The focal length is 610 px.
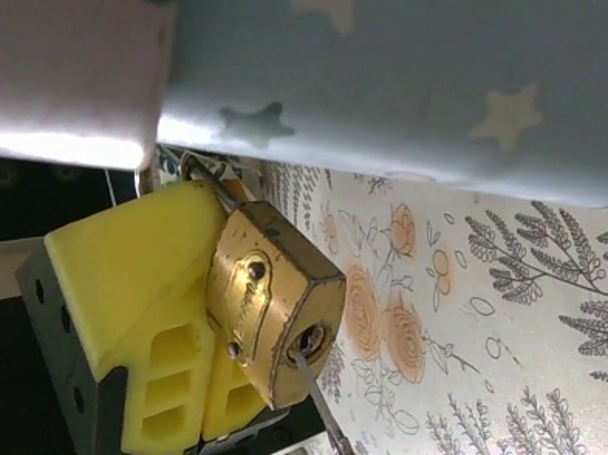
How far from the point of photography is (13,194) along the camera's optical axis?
19.1 cm

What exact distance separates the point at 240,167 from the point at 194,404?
27.2cm

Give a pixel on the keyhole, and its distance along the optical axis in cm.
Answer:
(308, 342), 10.7 cm

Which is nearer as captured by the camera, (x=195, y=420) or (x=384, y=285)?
(x=195, y=420)

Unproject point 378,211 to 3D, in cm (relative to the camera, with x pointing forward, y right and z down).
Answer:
(21.7, 2.7, -0.6)

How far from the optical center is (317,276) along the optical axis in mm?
100

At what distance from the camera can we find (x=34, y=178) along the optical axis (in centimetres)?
19.5

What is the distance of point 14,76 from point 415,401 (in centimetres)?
18.4

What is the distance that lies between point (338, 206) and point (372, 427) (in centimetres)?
9.4

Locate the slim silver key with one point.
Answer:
(330, 421)

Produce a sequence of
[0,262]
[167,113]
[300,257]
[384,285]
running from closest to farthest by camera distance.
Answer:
[167,113] → [300,257] → [0,262] → [384,285]

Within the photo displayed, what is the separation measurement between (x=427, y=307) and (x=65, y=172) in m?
0.122

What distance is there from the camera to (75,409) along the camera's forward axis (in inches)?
5.27

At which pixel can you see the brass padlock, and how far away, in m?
(268, 299), 0.105 m

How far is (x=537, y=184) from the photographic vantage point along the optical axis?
0.192 feet

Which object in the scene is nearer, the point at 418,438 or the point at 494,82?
the point at 494,82

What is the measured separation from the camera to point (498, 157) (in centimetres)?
5.4

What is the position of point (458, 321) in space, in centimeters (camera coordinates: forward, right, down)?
(16.8, 4.4, 2.7)

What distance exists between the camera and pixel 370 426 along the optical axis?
0.248 m

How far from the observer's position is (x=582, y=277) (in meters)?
0.118
